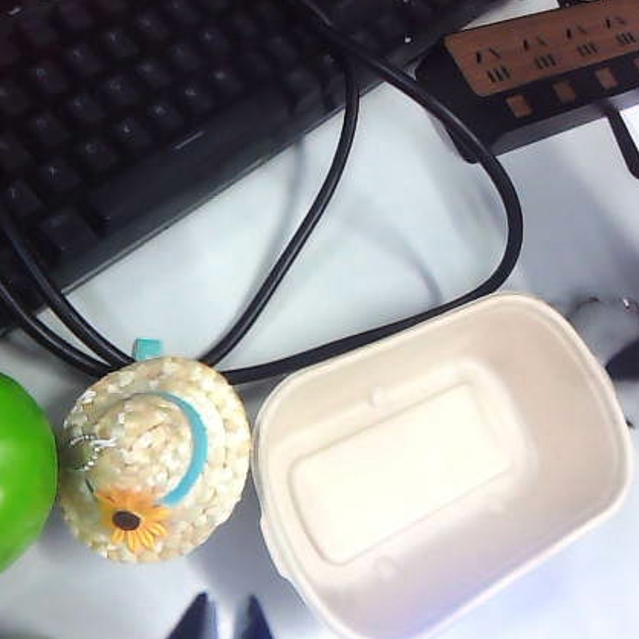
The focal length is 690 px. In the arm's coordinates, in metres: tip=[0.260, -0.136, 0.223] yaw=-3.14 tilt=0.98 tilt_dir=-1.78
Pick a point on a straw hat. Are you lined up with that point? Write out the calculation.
Straw hat: pixel (155, 456)
Spot straight below the gripper: (107, 633)
Gap right in the picture ≈ 0.002 m
Gap up in the picture ≈ 0.053 m
Picture right, in the arm's axes = (cos(yaw), sin(yaw)) = (cos(-3.14), sin(-3.14)) = (-1.000, -0.002)
Picture up, in the arm's axes = (-sin(yaw), cos(yaw)) = (0.002, -1.000)
Move = gap right × picture right + gap up × picture up = 0.002 × (-1.000, -0.002) + 0.053 × (0.002, -1.000) = (-0.002, -0.053) m
Target = tip + move = (0.260, -0.136) + (-0.002, -0.053) = (0.258, -0.189) m
Length of the move = √((-0.002)² + (-0.053)²) = 0.053 m
Lined up (within 0.02 m)? 0.053 ≥ 0.02, so no
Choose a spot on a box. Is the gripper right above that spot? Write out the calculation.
Box: pixel (404, 471)
Spot straight below the gripper: (107, 633)
Gap right in the picture ≈ 0.130 m
Gap up in the picture ≈ 0.075 m
Picture right, in the arm's axes = (cos(yaw), sin(yaw)) = (cos(-3.14), sin(-3.14)) = (-1.000, -0.002)
Picture up, in the arm's axes = (-sin(yaw), cos(yaw)) = (0.002, -1.000)
Move = gap right × picture right + gap up × picture up = 0.130 × (-1.000, -0.002) + 0.075 × (0.002, -1.000) = (-0.130, -0.075) m
Target = tip + move = (0.260, -0.136) + (-0.130, -0.075) = (0.130, -0.211) m
Length of the move = √((-0.130)² + (-0.075)²) = 0.150 m
Lined up (within 0.02 m)? 0.150 ≥ 0.02, so no
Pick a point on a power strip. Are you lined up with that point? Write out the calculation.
Power strip: pixel (558, 49)
Spot straight below the gripper: (107, 633)
Gap right in the picture ≈ 0.230 m
Gap up in the picture ≈ 0.347 m
Picture right, in the arm's axes = (cos(yaw), sin(yaw)) = (cos(-3.14), sin(-3.14)) = (-1.000, -0.002)
Picture up, in the arm's axes = (-sin(yaw), cos(yaw)) = (0.002, -1.000)
Move = gap right × picture right + gap up × picture up = 0.230 × (-1.000, -0.002) + 0.347 × (0.002, -1.000) = (-0.229, -0.347) m
Target = tip + move = (0.260, -0.136) + (-0.229, -0.347) = (0.031, -0.483) m
Length of the move = √((-0.229)² + (-0.347)²) = 0.416 m
Lined up (within 0.02 m)? 0.416 ≥ 0.02, so no
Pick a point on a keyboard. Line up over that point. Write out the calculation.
Keyboard: pixel (97, 97)
Spot straight below the gripper: (107, 633)
Gap right in the picture ≈ -0.038 m
Gap up in the picture ≈ 0.211 m
Picture right, in the arm's axes = (cos(yaw), sin(yaw)) = (cos(-3.14), sin(-3.14)) = (-1.000, -0.002)
Picture up, in the arm's axes = (-sin(yaw), cos(yaw)) = (0.002, -1.000)
Move = gap right × picture right + gap up × picture up = -0.038 × (-1.000, -0.002) + 0.211 × (0.002, -1.000) = (0.038, -0.211) m
Target = tip + move = (0.260, -0.136) + (0.038, -0.211) = (0.298, -0.347) m
Length of the move = √(0.038² + (-0.211)²) = 0.214 m
Lined up to begin with (within 0.02 m)? 0.214 ≥ 0.02, so no
